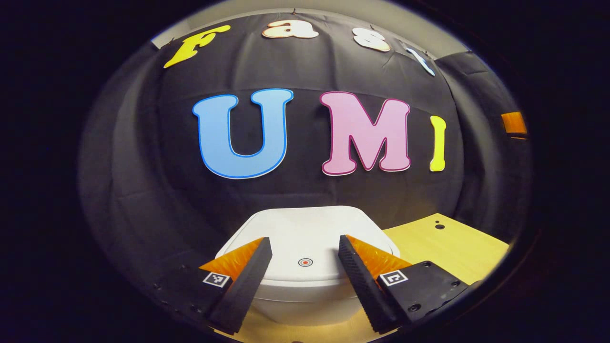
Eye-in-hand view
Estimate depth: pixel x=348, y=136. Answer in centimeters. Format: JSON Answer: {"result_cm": 45.6}
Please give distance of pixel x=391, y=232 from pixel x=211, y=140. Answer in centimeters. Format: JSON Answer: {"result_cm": 82.2}
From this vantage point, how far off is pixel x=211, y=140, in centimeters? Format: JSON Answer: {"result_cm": 40.0}
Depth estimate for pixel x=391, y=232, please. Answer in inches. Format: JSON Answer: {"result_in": 22.5}
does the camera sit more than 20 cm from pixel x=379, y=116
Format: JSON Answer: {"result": true}
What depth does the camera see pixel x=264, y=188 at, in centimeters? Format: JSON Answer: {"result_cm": 48.3}
